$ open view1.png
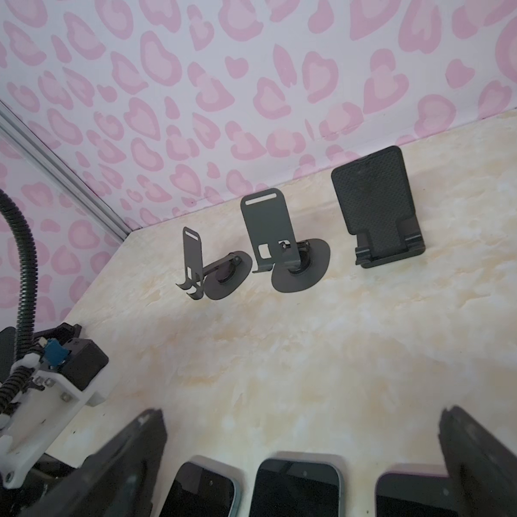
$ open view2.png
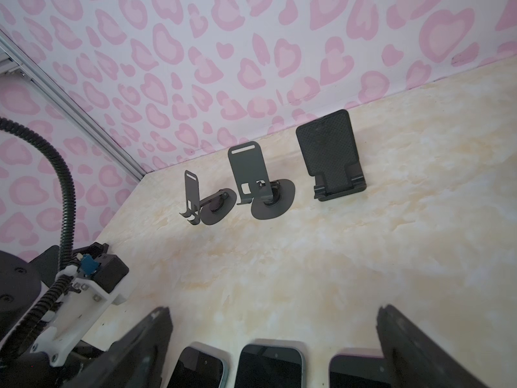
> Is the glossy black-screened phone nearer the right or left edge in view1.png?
Right.
